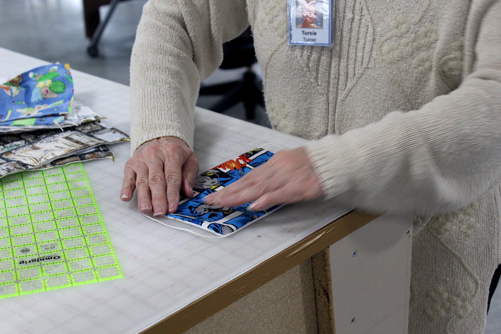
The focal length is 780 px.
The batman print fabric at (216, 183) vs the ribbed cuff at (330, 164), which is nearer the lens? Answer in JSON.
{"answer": "ribbed cuff"}
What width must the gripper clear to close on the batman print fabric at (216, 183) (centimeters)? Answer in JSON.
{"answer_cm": 9.9}
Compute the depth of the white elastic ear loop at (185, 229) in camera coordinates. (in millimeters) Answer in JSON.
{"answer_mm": 1054}
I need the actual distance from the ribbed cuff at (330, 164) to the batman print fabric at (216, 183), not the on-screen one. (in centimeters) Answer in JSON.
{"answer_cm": 22.1}
